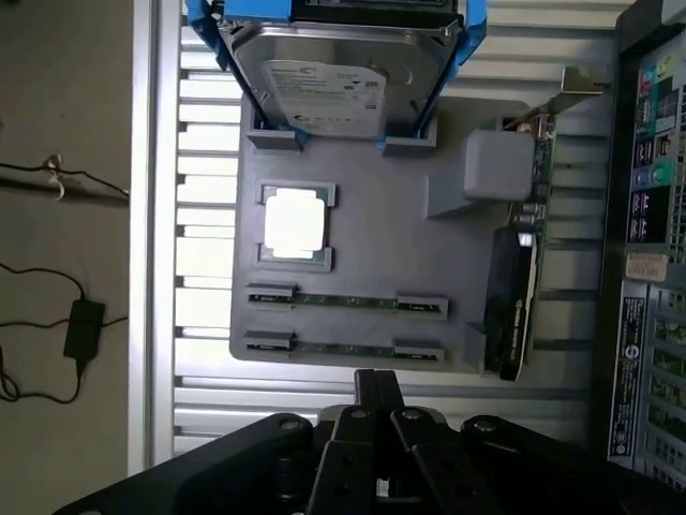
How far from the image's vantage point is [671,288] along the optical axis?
27.1cm

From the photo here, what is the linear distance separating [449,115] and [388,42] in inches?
6.14

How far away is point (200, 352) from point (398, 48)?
26.1 cm

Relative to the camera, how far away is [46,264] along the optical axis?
46.75 inches

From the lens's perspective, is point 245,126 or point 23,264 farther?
point 23,264

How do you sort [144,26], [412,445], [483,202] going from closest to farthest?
[412,445] < [483,202] < [144,26]

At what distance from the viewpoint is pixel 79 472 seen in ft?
4.010

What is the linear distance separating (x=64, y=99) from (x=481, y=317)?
131.8 cm

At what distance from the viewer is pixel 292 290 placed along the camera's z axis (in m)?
0.298

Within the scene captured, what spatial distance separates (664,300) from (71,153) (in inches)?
53.46

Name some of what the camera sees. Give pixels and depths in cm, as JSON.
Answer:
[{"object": "grey holder", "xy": [376, 232], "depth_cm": 31.7}, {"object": "taller green card", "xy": [513, 311], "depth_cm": 24.7}, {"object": "processor", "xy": [296, 222], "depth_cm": 30.4}, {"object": "ram", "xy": [343, 349], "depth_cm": 32.2}]

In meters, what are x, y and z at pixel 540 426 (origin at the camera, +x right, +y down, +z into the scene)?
(0.156, 0.129, 0.329)

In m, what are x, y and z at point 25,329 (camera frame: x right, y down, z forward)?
(-0.913, 0.194, 1.201)

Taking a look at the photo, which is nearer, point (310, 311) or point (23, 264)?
point (310, 311)

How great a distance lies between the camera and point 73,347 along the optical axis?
3.895 feet

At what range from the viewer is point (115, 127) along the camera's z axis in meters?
1.158

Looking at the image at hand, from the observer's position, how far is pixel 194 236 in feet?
1.082

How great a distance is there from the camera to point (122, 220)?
1.171 m
